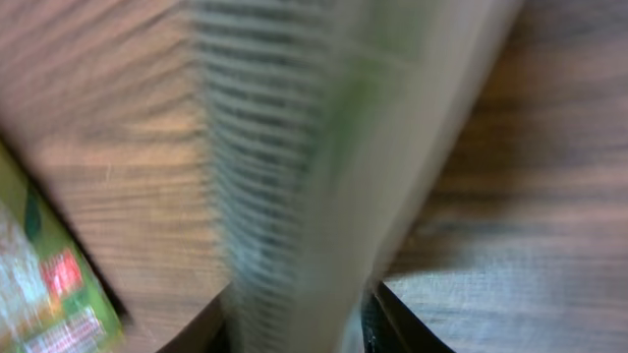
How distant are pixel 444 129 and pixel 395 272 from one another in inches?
1.83

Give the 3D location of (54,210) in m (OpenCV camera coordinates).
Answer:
(-0.113, 0.015, 0.140)

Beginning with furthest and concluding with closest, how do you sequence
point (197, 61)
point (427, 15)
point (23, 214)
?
point (23, 214) → point (197, 61) → point (427, 15)

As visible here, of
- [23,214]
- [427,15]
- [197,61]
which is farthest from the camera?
[23,214]

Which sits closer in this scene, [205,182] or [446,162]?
[446,162]

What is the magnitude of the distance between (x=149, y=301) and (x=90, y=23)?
0.372ft

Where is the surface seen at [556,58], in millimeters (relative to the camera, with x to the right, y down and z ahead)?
(50, -24, 68)

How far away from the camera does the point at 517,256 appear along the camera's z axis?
0.288 ft

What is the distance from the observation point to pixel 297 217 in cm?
9.6

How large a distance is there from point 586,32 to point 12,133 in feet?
0.609

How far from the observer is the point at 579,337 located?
0.092 meters

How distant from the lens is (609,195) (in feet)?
0.248

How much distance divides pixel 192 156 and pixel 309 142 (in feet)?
0.140

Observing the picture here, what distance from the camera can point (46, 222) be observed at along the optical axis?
0.432 feet

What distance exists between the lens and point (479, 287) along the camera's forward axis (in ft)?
0.310

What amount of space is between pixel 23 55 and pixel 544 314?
183 millimetres

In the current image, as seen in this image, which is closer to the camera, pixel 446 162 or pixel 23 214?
pixel 446 162

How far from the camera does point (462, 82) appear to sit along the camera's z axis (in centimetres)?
7.3

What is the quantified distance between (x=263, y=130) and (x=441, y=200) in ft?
0.168

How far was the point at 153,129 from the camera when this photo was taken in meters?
0.107

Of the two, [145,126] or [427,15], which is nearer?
[427,15]

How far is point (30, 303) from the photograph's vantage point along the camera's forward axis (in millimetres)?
126

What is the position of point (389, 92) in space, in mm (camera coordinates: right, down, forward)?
(18, -20, 77)
